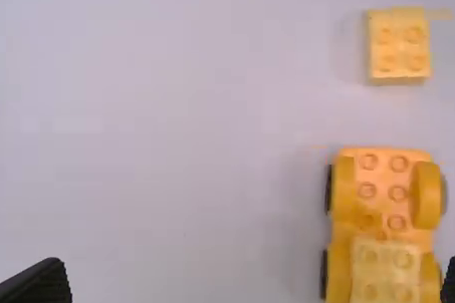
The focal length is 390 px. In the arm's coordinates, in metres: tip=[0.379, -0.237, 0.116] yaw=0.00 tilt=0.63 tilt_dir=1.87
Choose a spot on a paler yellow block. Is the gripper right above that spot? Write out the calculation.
Paler yellow block: pixel (385, 288)
Going straight down, the gripper lands at: (308, 227)
Offset right in the picture ≈ 0.039 m
Offset up in the picture ≈ -0.025 m
Picture right, in the arm's axes = (cos(yaw), sin(yaw)) = (cos(0.00), sin(0.00)) = (1.000, 0.000)
Picture up, in the arm's axes = (-sin(yaw), cos(yaw)) = (0.000, 1.000)
Move = offset right × picture right + offset up × picture up = 0.039 × (1.000, 0.000) + (-0.025) × (0.000, 1.000) = (0.039, -0.025) m
Goal = tip + move = (0.379, -0.237) + (0.039, -0.025) = (0.418, -0.262) m
Distance to move = √(0.039² + (-0.025)²) = 0.046 m
Lined up (within 0.02 m)? 0.046 ≥ 0.02, so no
